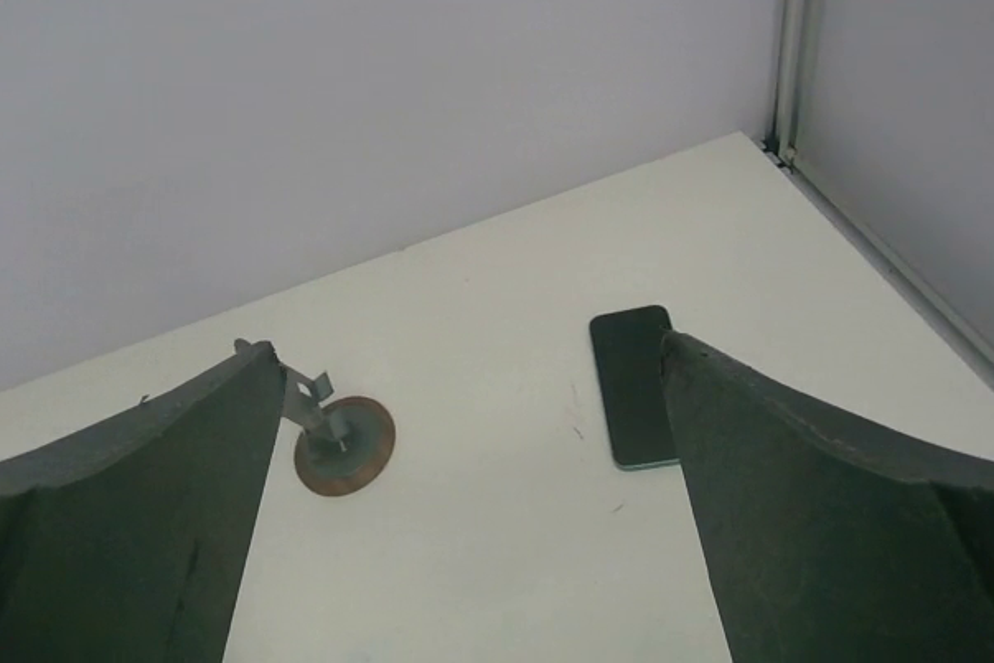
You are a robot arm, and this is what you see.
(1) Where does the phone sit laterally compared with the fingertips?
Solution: 13 cm to the right.
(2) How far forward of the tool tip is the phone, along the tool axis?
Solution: The phone is 23 cm ahead.
